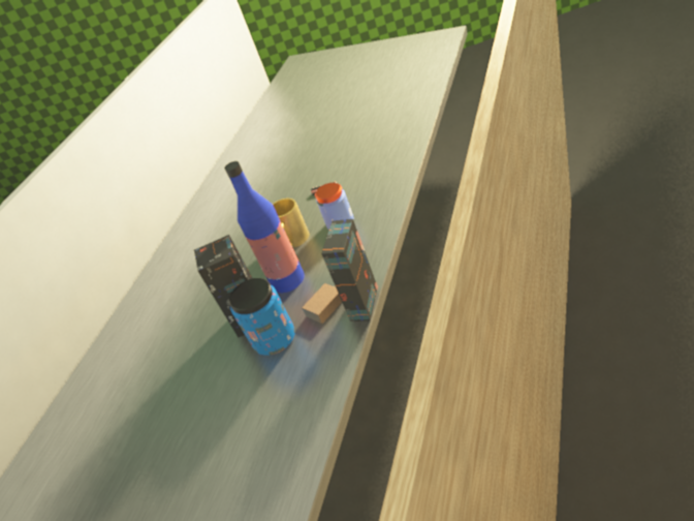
Prompt: Is the box located at <350, 270> at less than 2m from the camera?
(A) No
(B) Yes
Response: (B)

Prompt: The mug located at <291, 221> — depth?
(A) 1.38m
(B) 2.17m
Response: (A)

Prompt: Tell me the distance from the camera to pixel <256, 318>.
(A) 2.12m
(B) 1.13m
Response: (B)

Prompt: Which of the jar located at <333, 203> and pixel <115, 250> is at the front, depth-wise?
(A) the jar located at <333, 203>
(B) pixel <115, 250>
Response: (A)

Prompt: What's the camera's distance to pixel <235, 303>?
(A) 0.36m
(B) 1.14m
(C) 0.53m
(D) 0.77m
Response: (B)

